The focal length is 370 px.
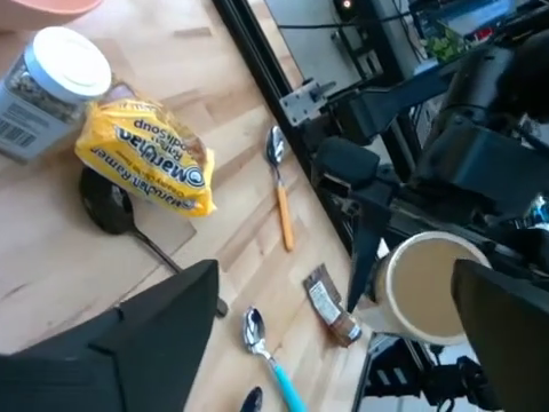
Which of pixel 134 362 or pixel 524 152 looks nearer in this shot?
pixel 134 362

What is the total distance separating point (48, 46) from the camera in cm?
22.5

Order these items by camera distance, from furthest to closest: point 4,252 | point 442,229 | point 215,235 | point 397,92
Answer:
1. point 397,92
2. point 215,235
3. point 4,252
4. point 442,229

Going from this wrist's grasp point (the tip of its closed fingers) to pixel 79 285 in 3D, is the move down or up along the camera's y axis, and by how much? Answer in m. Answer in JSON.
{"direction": "down", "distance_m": 0.043}

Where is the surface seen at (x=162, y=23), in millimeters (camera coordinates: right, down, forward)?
(-138, -227, 474)

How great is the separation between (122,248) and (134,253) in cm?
1.1

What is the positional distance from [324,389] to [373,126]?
1.269 ft

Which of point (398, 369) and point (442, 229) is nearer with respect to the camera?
point (442, 229)

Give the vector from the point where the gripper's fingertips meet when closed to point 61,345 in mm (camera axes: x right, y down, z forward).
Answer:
(-53, 2, -46)

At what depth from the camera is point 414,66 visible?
1.027 m

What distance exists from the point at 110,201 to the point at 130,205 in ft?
0.091

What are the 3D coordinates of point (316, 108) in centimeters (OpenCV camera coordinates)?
(7.8, -17.9, 67.6)

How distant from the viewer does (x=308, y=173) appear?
64.5cm

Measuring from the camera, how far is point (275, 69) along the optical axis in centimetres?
64.2

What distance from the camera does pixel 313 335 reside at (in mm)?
525

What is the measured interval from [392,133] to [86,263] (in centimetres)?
91.1

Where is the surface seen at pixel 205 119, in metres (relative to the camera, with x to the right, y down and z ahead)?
(-0.087, -0.110, 0.482)

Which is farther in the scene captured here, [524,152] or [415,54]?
[415,54]

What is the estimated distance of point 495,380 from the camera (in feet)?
0.273

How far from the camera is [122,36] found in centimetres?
41.6

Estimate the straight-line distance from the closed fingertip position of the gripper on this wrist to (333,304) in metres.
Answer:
0.492

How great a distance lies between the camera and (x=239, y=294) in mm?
436

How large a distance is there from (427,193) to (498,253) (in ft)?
0.192

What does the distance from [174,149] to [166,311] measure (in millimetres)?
287

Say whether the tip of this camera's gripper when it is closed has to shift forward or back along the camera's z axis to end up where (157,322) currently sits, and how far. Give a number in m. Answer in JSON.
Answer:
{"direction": "back", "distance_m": 0.036}

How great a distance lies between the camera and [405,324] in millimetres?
179

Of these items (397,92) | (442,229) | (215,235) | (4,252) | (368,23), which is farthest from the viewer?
(368,23)
